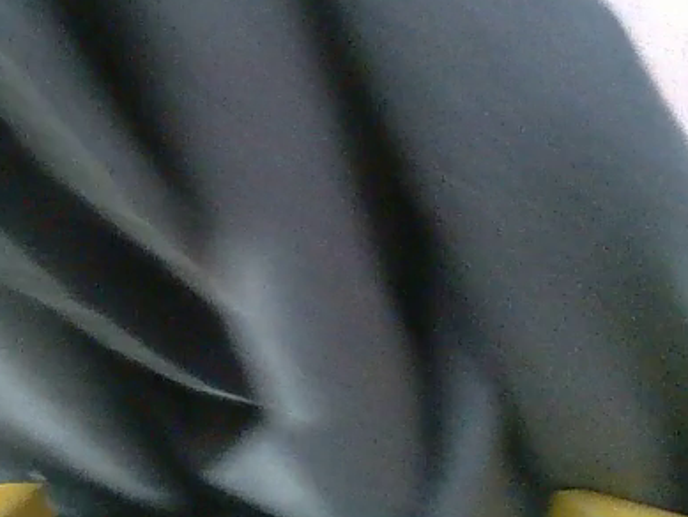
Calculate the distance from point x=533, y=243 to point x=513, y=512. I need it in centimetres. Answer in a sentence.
I get 3.6 centimeters.
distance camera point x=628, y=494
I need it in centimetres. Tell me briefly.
9.2 centimeters, roughly.
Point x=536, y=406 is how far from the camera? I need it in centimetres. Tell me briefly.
Around 8.9 centimeters.
